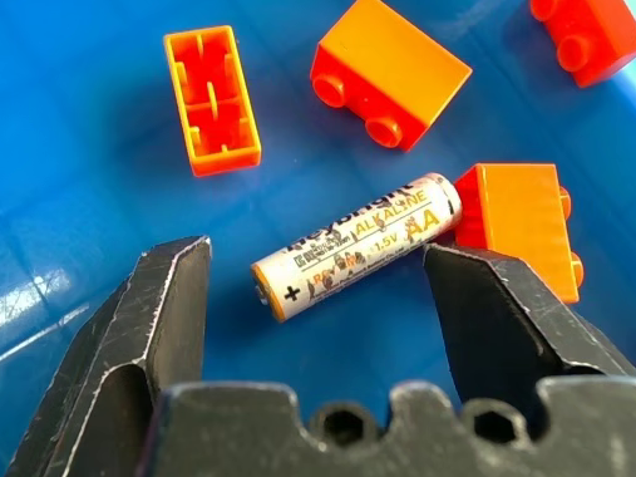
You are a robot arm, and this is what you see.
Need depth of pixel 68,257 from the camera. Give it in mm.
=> 117
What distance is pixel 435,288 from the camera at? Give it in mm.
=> 114
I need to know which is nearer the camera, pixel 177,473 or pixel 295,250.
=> pixel 177,473
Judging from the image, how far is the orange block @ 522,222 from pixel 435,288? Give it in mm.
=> 26
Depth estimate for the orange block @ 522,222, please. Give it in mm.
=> 117
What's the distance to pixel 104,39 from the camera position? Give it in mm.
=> 135
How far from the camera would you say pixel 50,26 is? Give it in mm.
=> 134
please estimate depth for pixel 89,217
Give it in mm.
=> 120
